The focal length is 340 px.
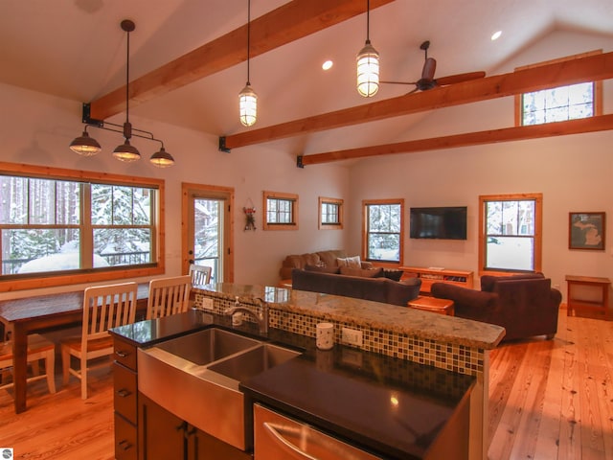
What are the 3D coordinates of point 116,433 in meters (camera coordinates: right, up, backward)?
(-1.12, -1.20, -2.01)

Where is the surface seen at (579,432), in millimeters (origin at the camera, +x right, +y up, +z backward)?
(2047, -1517, -2551)

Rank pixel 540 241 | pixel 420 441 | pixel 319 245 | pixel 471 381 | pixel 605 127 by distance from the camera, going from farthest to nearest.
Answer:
pixel 319 245 > pixel 540 241 > pixel 605 127 > pixel 471 381 > pixel 420 441

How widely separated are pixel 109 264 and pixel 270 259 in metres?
2.89

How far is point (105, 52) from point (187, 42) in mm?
811

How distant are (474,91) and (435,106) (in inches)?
17.0

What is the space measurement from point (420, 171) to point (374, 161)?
1.21 m

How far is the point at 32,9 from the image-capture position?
112 inches

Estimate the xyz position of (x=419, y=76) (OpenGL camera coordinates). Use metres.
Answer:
(2.01, 2.74, -6.07)

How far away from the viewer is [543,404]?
9.69ft

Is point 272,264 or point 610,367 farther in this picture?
point 272,264

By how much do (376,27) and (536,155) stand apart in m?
4.16

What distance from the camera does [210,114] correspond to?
499cm

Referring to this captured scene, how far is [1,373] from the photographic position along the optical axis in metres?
2.95

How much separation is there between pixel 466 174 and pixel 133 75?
20.8 feet

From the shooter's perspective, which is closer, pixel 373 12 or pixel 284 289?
pixel 284 289

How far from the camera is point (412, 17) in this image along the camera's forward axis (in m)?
4.55

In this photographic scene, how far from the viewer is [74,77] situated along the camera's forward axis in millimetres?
3645

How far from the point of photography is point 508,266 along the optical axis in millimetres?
6816

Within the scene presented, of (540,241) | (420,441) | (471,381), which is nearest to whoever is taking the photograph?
(420,441)

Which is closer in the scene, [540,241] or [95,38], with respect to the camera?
[95,38]

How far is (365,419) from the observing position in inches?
41.6

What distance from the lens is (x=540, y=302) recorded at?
4.35 meters
